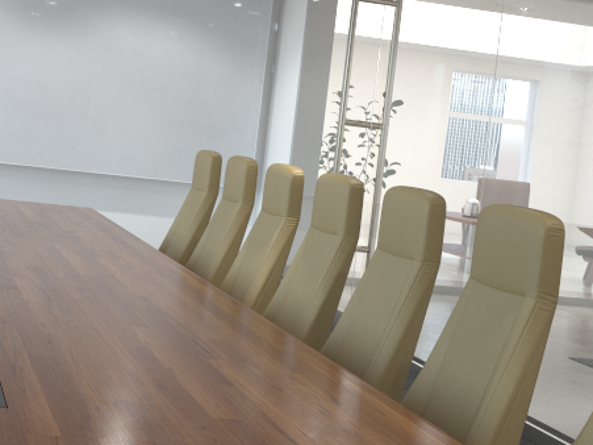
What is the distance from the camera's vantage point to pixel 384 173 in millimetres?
9217

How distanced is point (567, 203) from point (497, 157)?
88cm

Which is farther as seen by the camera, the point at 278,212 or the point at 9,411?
the point at 278,212

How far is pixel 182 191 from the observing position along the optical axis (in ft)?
40.0

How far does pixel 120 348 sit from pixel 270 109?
918 cm

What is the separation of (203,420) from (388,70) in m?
6.97

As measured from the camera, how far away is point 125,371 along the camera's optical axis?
9.78 ft

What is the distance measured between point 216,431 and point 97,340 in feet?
3.02

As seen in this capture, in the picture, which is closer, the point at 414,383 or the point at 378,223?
the point at 414,383

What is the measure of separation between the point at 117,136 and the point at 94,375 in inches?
355

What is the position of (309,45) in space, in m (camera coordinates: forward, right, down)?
(11.19, 0.13, -1.70)

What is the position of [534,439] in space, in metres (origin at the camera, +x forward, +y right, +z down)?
(6.88, 1.33, 1.21)

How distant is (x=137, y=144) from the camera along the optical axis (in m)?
11.8

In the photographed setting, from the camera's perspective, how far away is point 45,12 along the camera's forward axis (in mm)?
11347

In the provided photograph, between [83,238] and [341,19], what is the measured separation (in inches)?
198

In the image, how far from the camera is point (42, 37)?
37.3 ft

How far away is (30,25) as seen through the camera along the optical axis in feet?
37.1

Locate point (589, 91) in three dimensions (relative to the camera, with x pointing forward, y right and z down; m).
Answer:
(6.61, 1.61, -0.73)

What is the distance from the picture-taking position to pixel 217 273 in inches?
256

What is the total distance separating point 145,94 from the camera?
1176 cm

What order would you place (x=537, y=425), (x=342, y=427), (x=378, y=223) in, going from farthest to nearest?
(x=378, y=223)
(x=537, y=425)
(x=342, y=427)

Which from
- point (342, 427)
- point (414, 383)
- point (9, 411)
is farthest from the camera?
point (414, 383)
